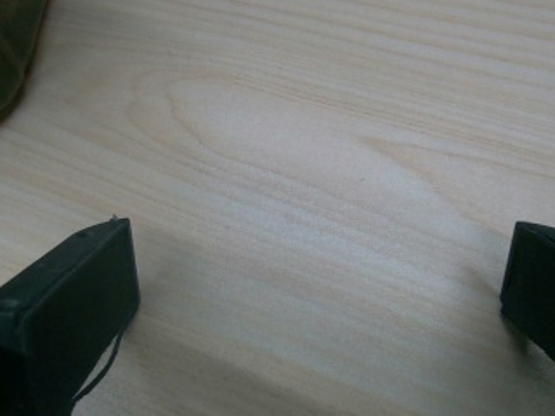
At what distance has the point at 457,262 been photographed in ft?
0.334

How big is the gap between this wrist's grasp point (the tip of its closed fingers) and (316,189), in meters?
0.012

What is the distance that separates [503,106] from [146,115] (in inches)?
4.77

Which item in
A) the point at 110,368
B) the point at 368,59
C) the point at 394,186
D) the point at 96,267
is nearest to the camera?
the point at 96,267

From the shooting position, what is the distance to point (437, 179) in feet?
0.373

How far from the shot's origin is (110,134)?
0.408 ft

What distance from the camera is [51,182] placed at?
11.7 centimetres

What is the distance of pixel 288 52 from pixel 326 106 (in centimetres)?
2.9

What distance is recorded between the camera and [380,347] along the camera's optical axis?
0.303 ft

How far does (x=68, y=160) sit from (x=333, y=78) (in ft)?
0.304

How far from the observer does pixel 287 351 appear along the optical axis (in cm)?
9.3

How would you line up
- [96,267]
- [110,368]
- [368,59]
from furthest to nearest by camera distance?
1. [368,59]
2. [110,368]
3. [96,267]

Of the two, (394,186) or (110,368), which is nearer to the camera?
(110,368)

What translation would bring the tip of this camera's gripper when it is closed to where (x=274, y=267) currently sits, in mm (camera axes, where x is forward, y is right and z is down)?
(-10, -11, 10)

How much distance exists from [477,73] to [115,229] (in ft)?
0.427

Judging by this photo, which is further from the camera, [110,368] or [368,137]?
[368,137]

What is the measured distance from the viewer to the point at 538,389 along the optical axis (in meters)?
0.087

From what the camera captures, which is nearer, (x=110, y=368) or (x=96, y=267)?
(x=96, y=267)

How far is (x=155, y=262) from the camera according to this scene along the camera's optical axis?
0.104m

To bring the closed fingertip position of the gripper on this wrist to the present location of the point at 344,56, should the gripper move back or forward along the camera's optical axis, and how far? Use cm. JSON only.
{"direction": "forward", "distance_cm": 2.6}

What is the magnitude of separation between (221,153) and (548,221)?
9.9 centimetres

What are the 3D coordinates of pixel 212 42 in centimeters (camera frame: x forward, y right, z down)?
(14.3, -2.5, -6.3)

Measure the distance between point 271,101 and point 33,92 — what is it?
8.4cm

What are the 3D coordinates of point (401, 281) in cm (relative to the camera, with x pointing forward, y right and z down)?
(10.0, 3.3, 2.0)

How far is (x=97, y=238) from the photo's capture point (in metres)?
0.072

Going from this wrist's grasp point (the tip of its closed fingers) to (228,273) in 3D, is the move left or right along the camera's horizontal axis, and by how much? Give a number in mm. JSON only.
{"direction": "left", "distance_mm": 24}

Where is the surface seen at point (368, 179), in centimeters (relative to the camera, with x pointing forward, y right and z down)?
(11.4, 2.8, -0.9)
